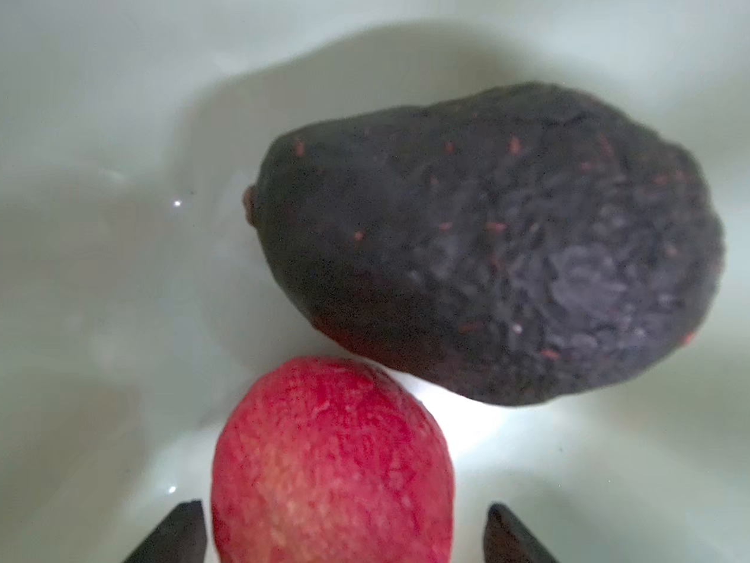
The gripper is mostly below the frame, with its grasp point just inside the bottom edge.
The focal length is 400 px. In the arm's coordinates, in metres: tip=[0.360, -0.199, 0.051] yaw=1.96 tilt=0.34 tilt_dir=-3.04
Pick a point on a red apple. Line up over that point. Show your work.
Red apple: pixel (333, 469)
Where the gripper would land: (339, 531)
Gap right in the picture: about -0.003 m
Gap up in the picture: about 0.023 m
Picture right, in the arm's axes = (cos(yaw), sin(yaw)) = (cos(1.96), sin(1.96)) = (-0.379, 0.925)
Picture up, in the arm's axes = (-sin(yaw), cos(yaw)) = (-0.925, -0.379)
Move = gap right * picture right + gap up * picture up = -0.003 * (-0.379, 0.925) + 0.023 * (-0.925, -0.379) = (-0.020, -0.011) m
Goal = tip + move = (0.360, -0.199) + (-0.020, -0.011) = (0.340, -0.210) m
Distance to move = sqrt((-0.020)^2 + (-0.011)^2) = 0.023 m
Lined up to begin with (within 0.02 m)? 0.023 >= 0.02, so no
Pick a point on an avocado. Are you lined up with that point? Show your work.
Avocado: pixel (491, 236)
Where the gripper would land: (339, 531)
Gap right in the picture: about 0.022 m
Gap up in the picture: about 0.064 m
Picture right, in the arm's axes = (cos(yaw), sin(yaw)) = (cos(1.96), sin(1.96)) = (-0.379, 0.925)
Picture up, in the arm's axes = (-sin(yaw), cos(yaw)) = (-0.925, -0.379)
Move = gap right * picture right + gap up * picture up = 0.022 * (-0.379, 0.925) + 0.064 * (-0.925, -0.379) = (-0.068, -0.004) m
Goal = tip + move = (0.360, -0.199) + (-0.068, -0.004) = (0.292, -0.203) m
Distance to move = sqrt((-0.068)^2 + (-0.004)^2) = 0.068 m
Lined up (within 0.02 m)? 0.068 >= 0.02, so no
